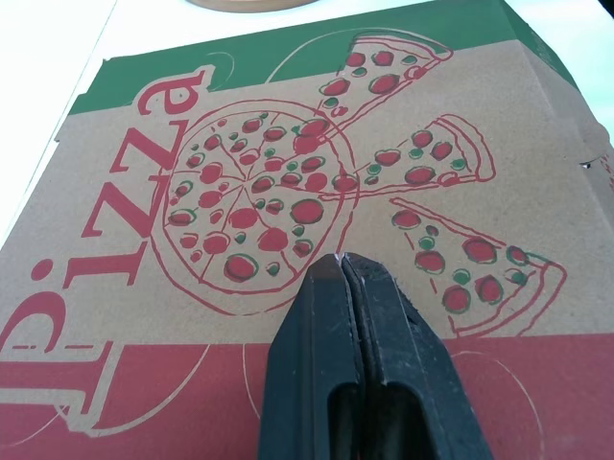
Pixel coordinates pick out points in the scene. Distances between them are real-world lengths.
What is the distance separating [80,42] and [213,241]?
253mm

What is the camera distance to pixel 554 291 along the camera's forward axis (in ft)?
0.29

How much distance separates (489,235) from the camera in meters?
0.10

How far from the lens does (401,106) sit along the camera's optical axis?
0.454 feet

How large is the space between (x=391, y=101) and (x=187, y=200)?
0.09m

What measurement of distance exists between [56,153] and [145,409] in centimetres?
14.1

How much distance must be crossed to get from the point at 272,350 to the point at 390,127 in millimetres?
91

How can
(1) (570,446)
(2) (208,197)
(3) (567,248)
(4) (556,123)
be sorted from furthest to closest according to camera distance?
(2) (208,197), (4) (556,123), (3) (567,248), (1) (570,446)

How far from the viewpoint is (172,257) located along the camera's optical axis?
0.13 m

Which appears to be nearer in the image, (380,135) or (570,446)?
(570,446)

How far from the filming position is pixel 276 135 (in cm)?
14.8

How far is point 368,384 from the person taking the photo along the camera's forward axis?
0.197 feet

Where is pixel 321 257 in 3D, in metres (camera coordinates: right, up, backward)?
(0.004, -0.008, -0.111)

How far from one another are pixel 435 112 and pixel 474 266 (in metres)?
0.06

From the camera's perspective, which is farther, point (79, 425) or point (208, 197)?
point (208, 197)

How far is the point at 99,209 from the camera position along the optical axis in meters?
0.15

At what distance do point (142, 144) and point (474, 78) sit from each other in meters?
0.14

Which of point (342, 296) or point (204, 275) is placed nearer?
point (342, 296)

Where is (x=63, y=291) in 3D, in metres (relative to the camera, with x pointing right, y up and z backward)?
(-0.085, -0.022, -0.129)

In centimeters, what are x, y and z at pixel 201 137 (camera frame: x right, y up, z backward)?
(-4.5, 3.9, -15.8)

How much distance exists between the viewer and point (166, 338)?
4.29 inches

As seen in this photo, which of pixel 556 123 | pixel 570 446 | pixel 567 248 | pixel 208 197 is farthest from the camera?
pixel 208 197

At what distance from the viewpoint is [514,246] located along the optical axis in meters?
0.10
